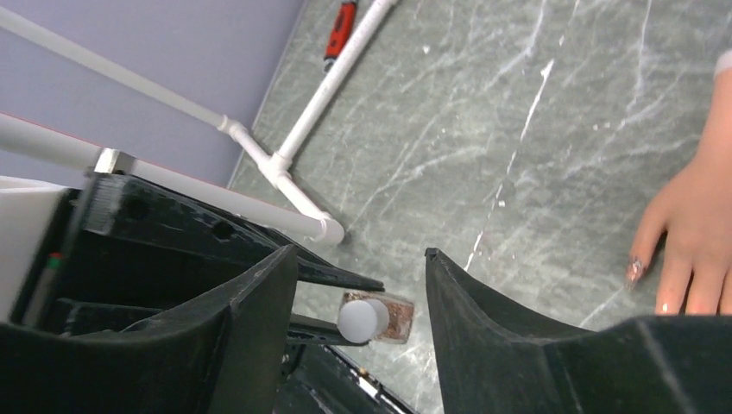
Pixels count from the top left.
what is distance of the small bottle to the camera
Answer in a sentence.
It's 16.0cm away.
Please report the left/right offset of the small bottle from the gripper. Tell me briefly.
Should be 0.8cm to the right.
